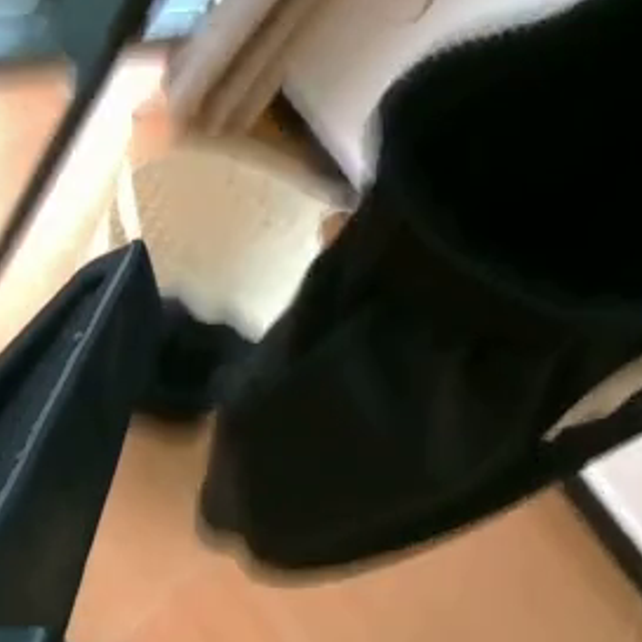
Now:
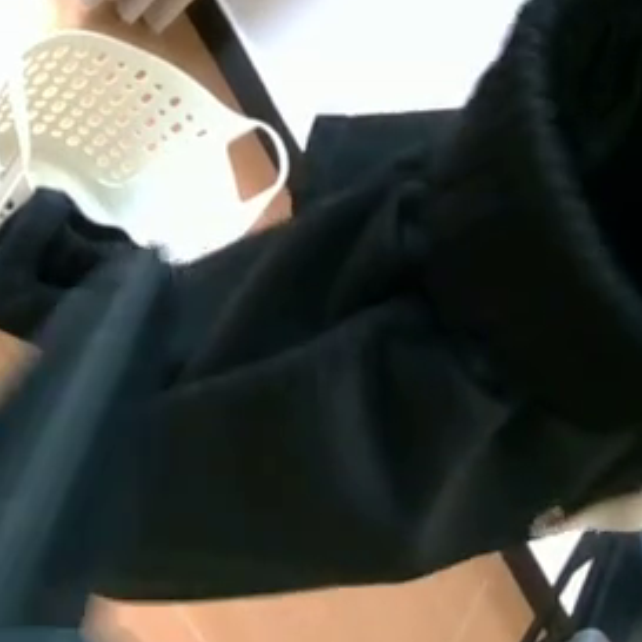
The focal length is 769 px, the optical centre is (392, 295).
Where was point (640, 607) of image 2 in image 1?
out of view
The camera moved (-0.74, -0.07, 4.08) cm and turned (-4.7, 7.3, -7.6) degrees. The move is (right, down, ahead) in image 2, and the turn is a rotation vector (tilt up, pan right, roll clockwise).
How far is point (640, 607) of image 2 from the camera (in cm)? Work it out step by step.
In image 1: out of view, so can't triangulate
Estimated depth: about 48.2 cm
